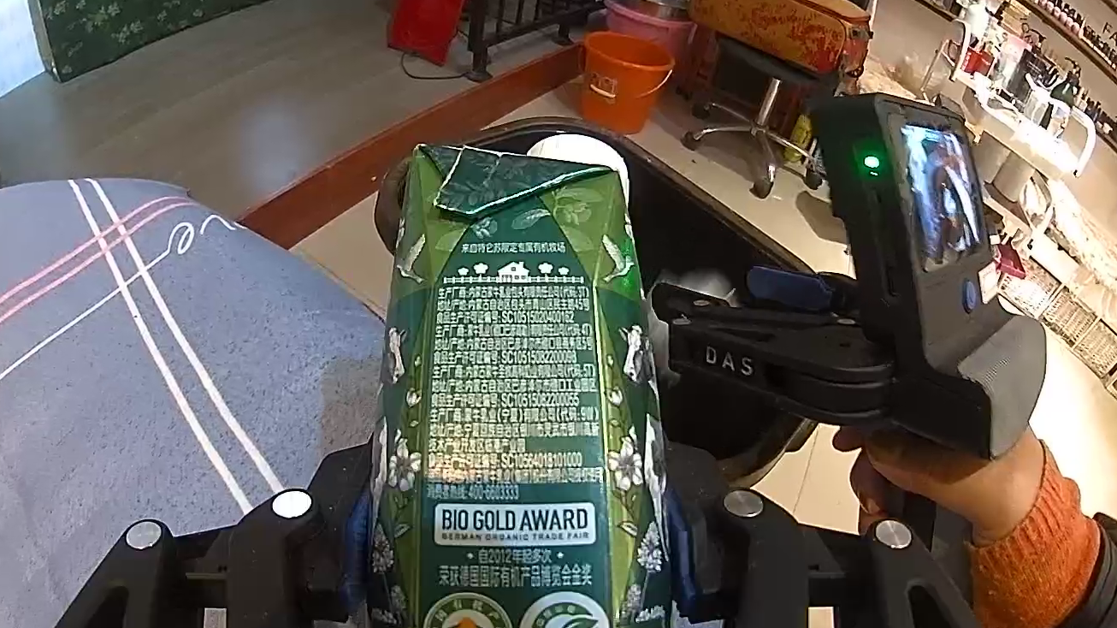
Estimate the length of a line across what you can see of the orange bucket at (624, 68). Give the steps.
Actual span: about 23.1 cm
Edge pixels: (583, 69), (657, 94)
Span in the image = sqrt((657 - 583)^2 + (94 - 69)^2) = 78 px
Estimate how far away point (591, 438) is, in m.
0.080
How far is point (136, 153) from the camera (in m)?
1.046
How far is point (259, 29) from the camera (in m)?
1.630
